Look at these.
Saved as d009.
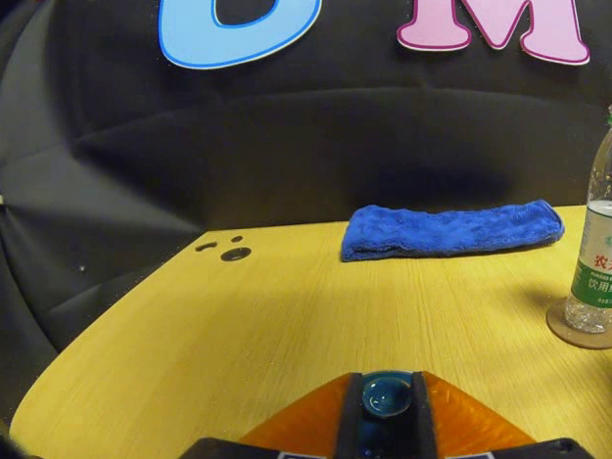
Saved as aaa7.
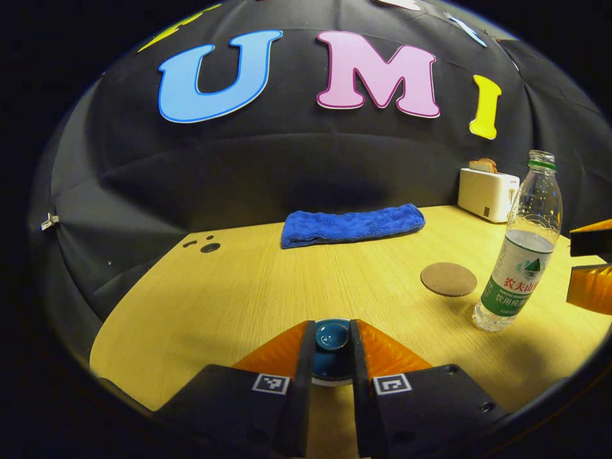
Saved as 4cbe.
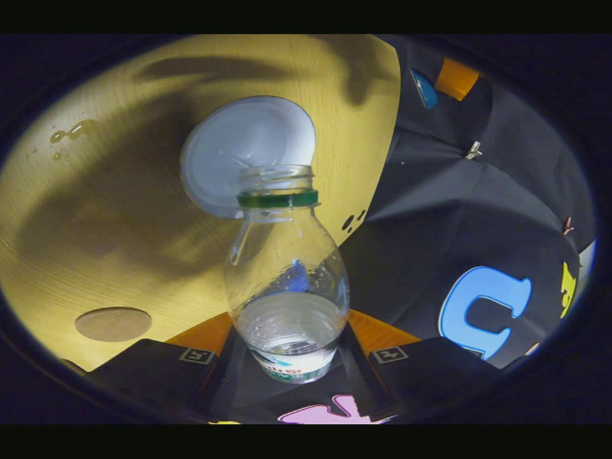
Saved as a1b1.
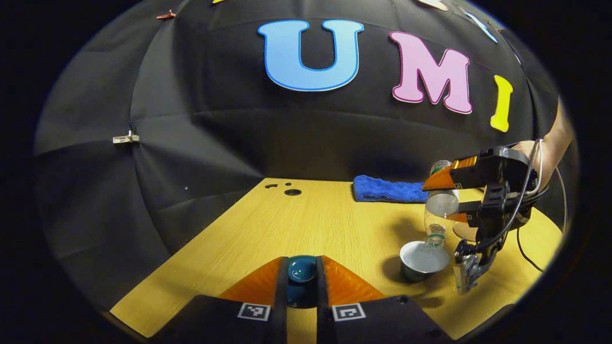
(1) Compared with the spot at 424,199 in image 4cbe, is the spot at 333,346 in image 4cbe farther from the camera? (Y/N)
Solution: N
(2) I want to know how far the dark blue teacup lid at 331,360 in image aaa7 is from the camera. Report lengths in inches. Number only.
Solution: 4.2
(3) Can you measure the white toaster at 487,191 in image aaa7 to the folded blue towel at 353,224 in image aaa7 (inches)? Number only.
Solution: 16.8
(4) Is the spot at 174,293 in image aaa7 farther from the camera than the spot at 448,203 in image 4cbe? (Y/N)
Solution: N
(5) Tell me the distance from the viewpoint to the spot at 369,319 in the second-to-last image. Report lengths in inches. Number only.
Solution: 4.3
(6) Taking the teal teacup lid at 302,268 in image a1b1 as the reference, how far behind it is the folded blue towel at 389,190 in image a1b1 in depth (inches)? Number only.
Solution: 16.2
